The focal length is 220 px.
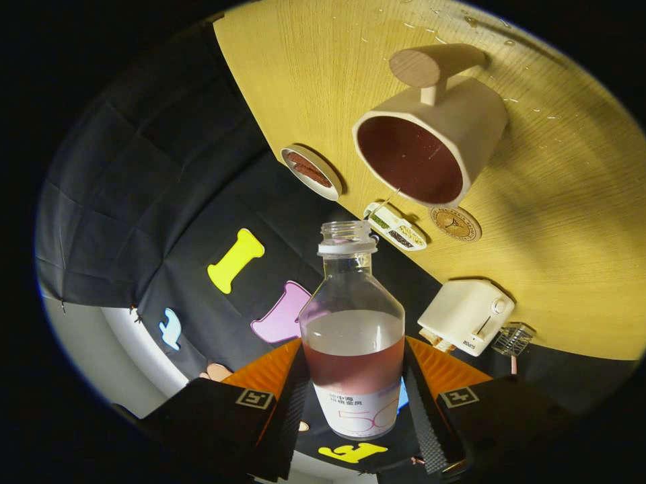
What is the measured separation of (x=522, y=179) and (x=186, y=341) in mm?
1306

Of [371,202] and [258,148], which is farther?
[258,148]

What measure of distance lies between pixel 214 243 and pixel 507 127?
1031mm

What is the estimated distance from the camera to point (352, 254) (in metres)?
0.11

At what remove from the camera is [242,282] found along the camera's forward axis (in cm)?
82.9

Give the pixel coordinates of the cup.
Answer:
[435, 134]

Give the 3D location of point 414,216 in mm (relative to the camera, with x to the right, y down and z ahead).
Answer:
(180, -61, 408)

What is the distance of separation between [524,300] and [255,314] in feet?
2.80

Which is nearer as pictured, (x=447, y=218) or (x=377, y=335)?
(x=377, y=335)

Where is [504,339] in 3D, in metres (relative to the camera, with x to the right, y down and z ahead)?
(0.490, 0.315, 0.396)

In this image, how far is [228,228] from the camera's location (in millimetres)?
913

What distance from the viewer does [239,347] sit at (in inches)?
30.24

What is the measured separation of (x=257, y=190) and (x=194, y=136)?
0.42 metres

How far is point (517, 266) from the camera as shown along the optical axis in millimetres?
253

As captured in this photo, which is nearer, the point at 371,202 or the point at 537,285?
the point at 537,285

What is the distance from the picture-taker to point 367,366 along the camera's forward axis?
0.09 meters

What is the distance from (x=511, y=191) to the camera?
172 mm

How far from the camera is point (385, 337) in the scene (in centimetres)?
9.7
